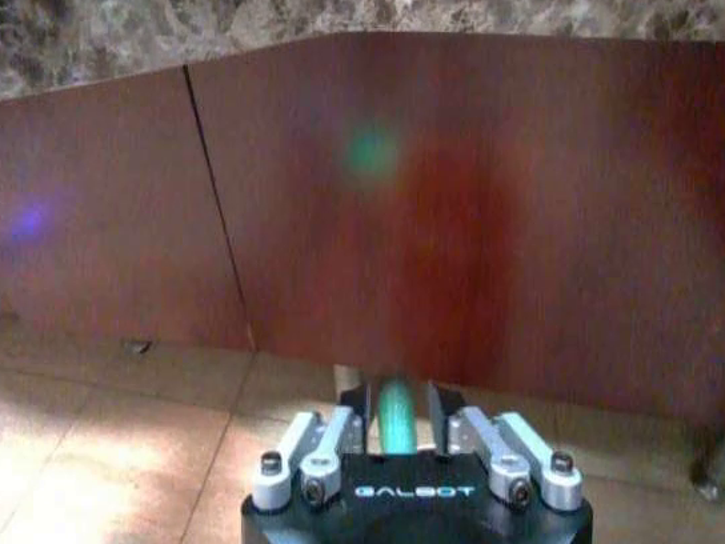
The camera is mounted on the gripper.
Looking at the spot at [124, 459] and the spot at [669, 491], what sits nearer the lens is the spot at [669, 491].
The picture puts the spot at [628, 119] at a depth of 37.8 centimetres.
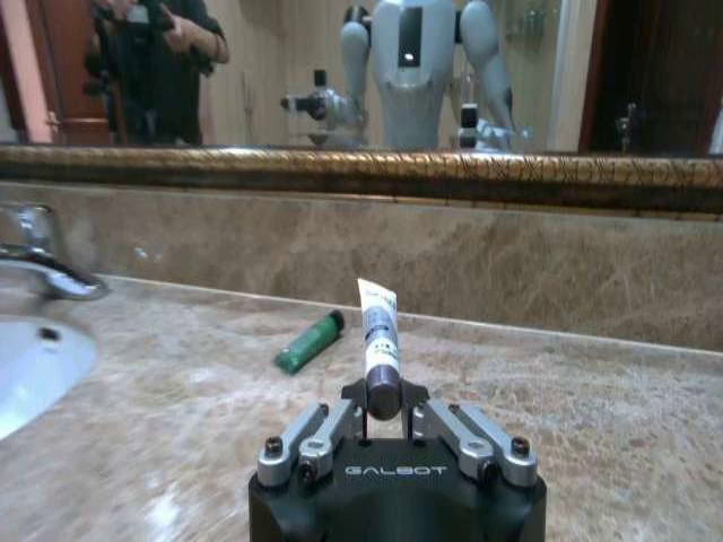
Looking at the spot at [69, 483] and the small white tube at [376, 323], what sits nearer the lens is the small white tube at [376, 323].
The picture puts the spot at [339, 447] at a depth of 14.7 centimetres.
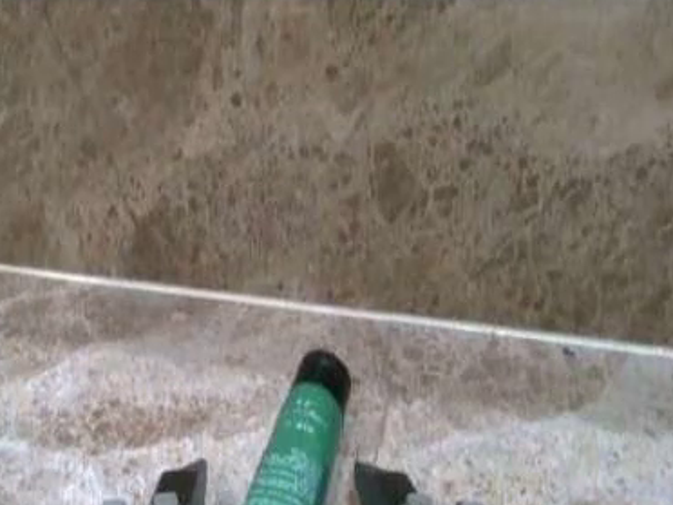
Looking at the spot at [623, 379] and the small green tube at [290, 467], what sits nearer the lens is the small green tube at [290, 467].
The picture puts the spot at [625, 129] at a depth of 26.6 centimetres.
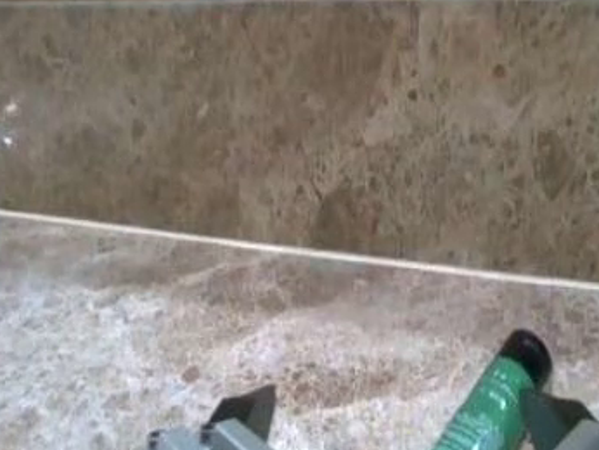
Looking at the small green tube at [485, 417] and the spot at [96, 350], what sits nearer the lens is the small green tube at [485, 417].
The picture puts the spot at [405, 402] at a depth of 27.0 centimetres.
